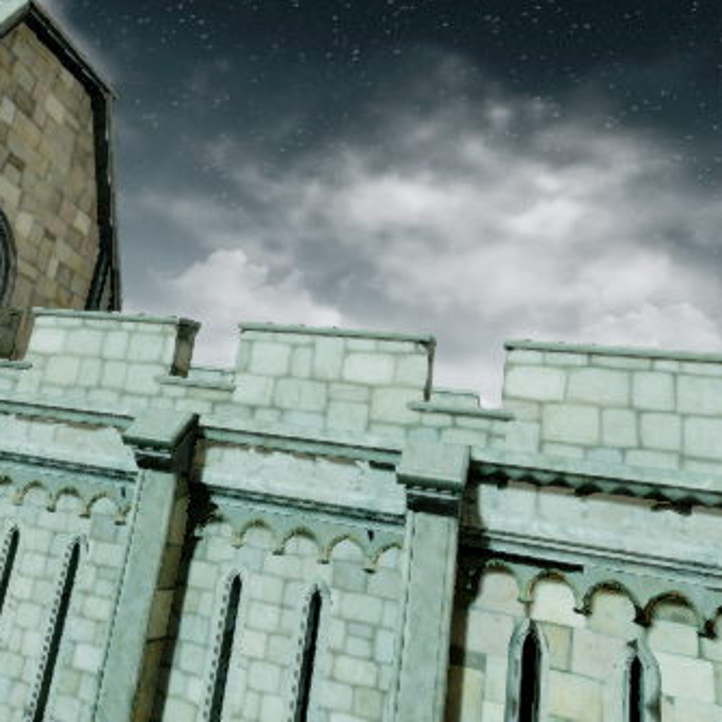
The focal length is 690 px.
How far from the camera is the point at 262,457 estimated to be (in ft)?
27.1

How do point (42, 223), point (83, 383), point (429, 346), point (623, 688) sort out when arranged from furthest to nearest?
point (42, 223) → point (83, 383) → point (429, 346) → point (623, 688)

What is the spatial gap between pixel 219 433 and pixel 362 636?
2745mm

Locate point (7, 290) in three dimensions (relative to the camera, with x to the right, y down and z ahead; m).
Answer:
(-7.11, -1.40, 12.93)

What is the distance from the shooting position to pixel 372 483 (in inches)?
313

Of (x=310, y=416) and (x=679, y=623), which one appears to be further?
(x=310, y=416)

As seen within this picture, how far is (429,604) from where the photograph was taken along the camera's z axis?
723 cm

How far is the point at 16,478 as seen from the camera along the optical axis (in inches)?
354

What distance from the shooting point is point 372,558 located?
7907mm

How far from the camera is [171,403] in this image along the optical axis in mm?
8649

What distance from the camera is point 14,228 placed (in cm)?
1296

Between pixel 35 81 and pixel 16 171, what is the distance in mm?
2028

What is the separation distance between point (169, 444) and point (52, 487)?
236 centimetres

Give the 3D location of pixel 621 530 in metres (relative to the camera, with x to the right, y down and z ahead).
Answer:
(2.48, 1.64, 7.41)

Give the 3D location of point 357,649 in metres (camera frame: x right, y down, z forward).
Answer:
(-0.10, 3.07, 7.77)

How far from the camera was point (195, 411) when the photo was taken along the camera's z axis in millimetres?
8563

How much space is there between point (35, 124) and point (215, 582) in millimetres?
10347

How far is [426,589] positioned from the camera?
7267mm

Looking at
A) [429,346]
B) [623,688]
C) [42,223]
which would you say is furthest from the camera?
[42,223]

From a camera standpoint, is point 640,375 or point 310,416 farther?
point 310,416

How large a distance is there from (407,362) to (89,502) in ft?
14.6

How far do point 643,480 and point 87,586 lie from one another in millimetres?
6460

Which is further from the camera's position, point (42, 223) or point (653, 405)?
point (42, 223)
